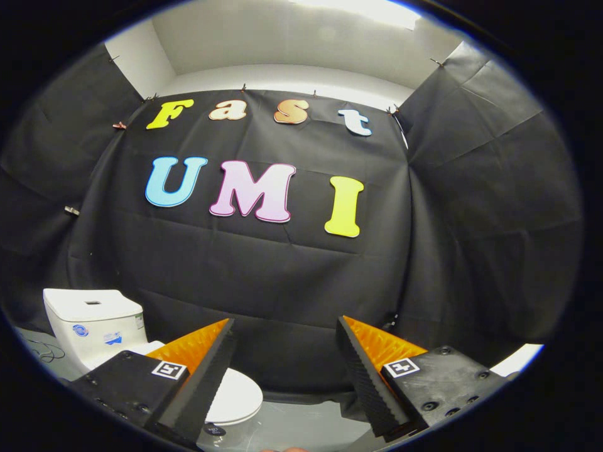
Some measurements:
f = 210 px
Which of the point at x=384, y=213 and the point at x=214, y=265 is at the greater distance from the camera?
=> The point at x=384, y=213.
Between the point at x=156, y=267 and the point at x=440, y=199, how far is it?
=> Around 1.370 m.
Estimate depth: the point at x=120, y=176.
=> Around 0.836 m.
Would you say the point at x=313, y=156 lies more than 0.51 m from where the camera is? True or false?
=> True.
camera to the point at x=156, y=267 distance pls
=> Around 0.739 m.
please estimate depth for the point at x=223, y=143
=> Around 0.976 m.
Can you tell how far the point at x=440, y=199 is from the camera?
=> Around 0.827 m.
